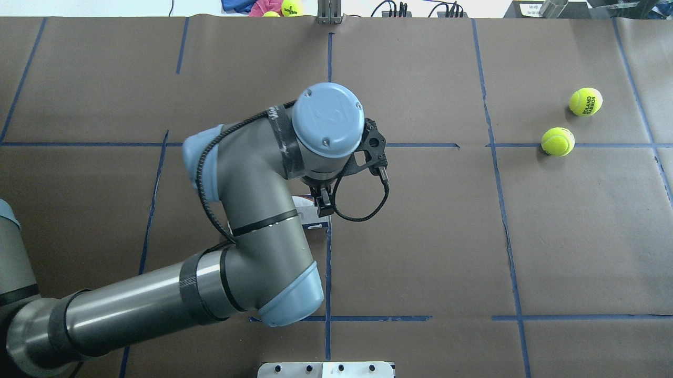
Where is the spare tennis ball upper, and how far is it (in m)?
(289, 8), 1.124 m
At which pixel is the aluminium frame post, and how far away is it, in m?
(328, 11), 0.990 m
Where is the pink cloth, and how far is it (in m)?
(261, 7), 1.160 m
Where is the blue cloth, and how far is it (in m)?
(243, 6), 1.171 m
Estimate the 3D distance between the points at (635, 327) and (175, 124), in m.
1.122
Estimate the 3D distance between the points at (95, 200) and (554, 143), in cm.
106.0
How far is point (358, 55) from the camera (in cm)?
99.1
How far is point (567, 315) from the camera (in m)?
0.763
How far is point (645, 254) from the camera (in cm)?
81.3
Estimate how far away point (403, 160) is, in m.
0.888
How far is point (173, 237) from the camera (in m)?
0.815
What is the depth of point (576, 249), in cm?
81.3
